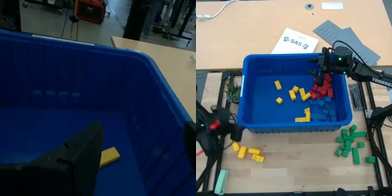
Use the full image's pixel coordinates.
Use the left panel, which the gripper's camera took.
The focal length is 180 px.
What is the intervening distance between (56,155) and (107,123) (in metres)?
0.454

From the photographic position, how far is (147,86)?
40.5 centimetres

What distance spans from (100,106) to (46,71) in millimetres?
182

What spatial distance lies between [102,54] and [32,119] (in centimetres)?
24.5

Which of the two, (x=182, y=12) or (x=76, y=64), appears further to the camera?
(x=182, y=12)

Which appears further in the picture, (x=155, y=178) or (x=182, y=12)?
(x=182, y=12)

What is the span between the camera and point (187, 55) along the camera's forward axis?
1.124m

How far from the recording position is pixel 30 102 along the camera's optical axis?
499 mm

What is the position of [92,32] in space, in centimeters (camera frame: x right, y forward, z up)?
(-7.9, 287.2, 103.6)

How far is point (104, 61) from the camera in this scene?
442 mm

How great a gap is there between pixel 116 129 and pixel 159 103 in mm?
189

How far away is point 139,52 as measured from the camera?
0.440m

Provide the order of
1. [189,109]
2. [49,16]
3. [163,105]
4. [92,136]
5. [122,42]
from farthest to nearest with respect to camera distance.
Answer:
[49,16] → [122,42] → [189,109] → [163,105] → [92,136]

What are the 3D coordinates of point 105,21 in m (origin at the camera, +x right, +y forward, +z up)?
(0.146, 3.495, 1.501)

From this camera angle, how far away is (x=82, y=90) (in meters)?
0.493

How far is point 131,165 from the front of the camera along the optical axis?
1.387 ft

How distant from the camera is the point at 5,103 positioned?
0.495 metres
